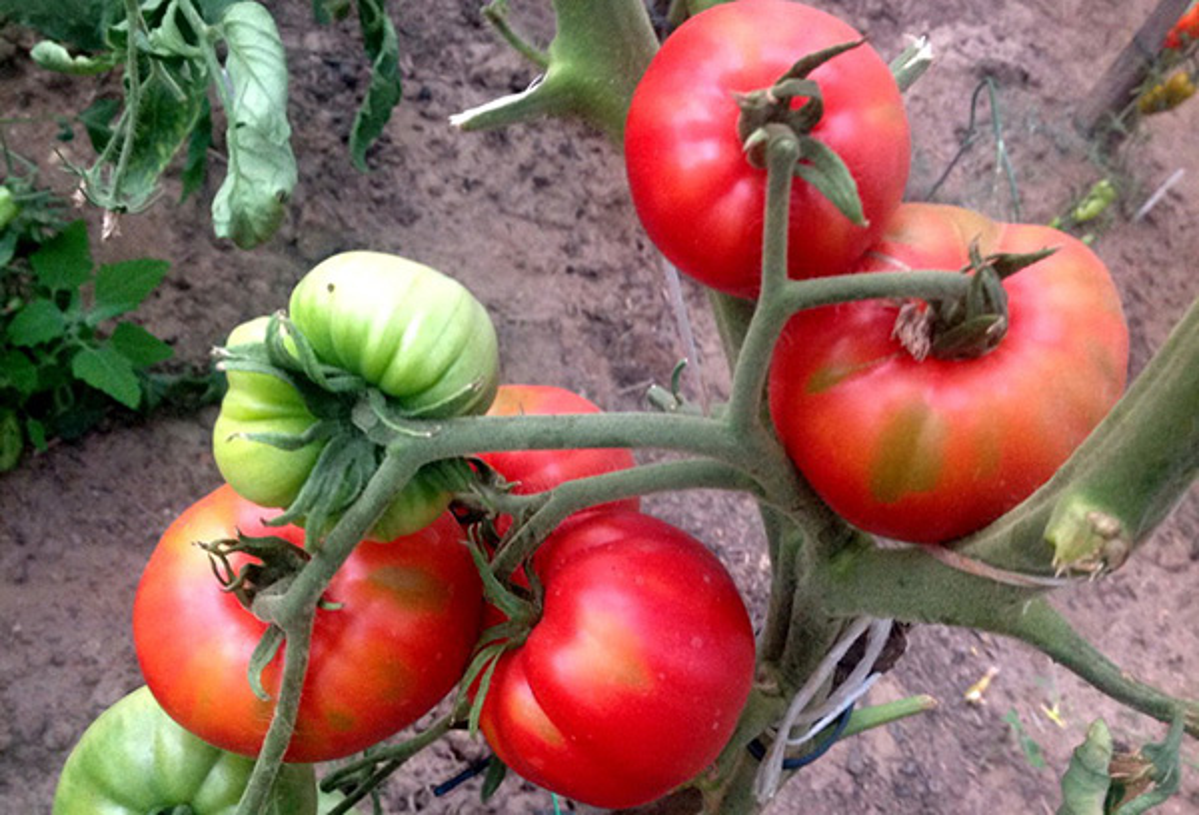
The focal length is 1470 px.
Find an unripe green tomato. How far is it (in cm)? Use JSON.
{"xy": [292, 466], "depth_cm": 33.2}
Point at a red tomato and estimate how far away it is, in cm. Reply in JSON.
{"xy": [950, 408], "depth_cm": 32.4}
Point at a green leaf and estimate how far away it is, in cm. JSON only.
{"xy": [148, 134], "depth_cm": 45.5}
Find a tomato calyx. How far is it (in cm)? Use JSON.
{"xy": [800, 126], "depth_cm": 30.7}
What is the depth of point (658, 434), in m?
0.329
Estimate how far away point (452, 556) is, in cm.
38.0
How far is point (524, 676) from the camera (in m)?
0.377
